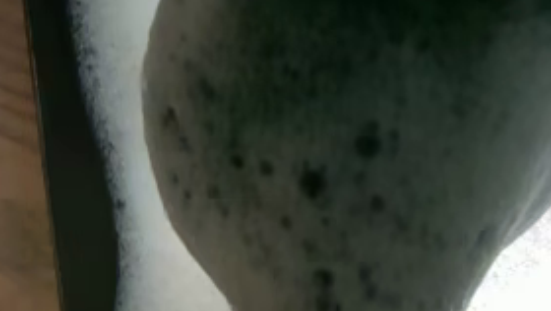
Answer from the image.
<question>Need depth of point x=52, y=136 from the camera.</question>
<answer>0.182 meters</answer>
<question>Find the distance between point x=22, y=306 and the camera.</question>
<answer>0.222 meters</answer>
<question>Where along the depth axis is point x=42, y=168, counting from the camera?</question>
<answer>0.190 meters</answer>
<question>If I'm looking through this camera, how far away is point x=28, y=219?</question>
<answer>0.202 meters</answer>
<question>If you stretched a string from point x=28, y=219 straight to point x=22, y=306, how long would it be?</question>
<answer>0.037 meters</answer>
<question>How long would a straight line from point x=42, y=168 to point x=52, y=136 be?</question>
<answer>0.013 meters</answer>
